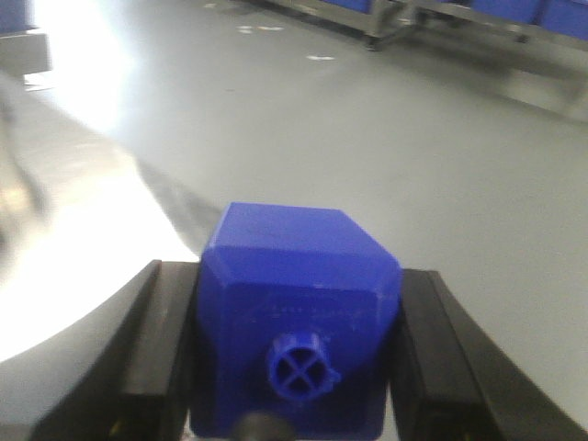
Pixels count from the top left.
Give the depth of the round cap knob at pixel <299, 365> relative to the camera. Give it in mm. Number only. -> 89
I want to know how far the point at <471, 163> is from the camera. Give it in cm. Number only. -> 180.9
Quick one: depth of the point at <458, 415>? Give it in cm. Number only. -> 7.0
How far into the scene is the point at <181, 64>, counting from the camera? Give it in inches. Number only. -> 89.8
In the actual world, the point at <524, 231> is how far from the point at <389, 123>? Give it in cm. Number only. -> 79.8
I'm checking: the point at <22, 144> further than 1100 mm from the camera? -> No.
